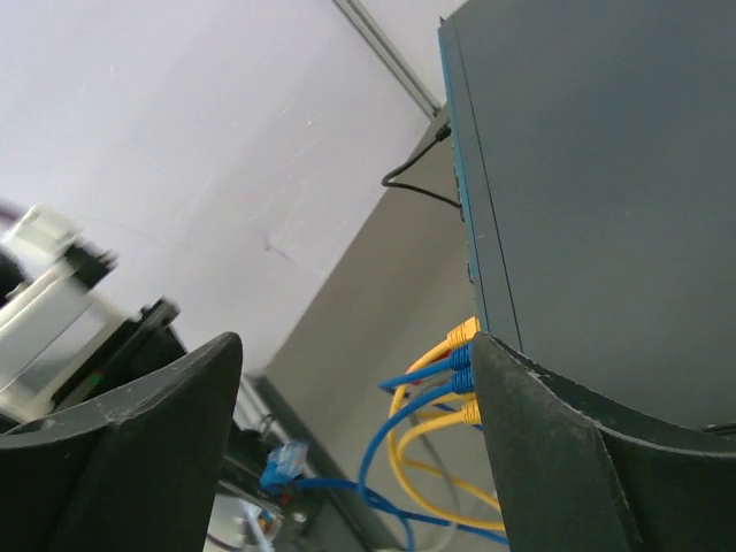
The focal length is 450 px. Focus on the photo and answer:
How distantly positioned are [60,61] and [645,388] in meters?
0.845

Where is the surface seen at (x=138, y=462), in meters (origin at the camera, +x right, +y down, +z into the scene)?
(-0.041, 0.032, 0.079)

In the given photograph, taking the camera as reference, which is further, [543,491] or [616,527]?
[543,491]

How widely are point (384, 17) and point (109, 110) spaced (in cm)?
52.4

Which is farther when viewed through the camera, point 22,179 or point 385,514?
point 22,179

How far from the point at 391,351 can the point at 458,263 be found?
0.172 meters

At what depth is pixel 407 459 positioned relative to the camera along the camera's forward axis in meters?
0.577

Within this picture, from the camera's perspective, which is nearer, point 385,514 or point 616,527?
point 616,527

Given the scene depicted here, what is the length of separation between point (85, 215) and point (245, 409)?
17.80 inches

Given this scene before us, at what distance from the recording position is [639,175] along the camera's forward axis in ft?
0.701

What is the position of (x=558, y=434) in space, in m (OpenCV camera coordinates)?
(0.035, 0.029, 0.083)

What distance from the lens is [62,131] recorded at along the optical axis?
0.698 meters

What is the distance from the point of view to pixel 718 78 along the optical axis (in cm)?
20.9

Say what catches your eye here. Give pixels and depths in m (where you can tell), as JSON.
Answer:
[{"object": "blue plug", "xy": [281, 464]}, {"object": "switch", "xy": [598, 174], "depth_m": 0.231}]

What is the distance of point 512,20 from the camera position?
1.206ft

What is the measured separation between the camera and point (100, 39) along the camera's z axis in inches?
27.13

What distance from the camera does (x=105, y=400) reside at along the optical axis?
8.9cm

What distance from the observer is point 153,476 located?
3.35 inches
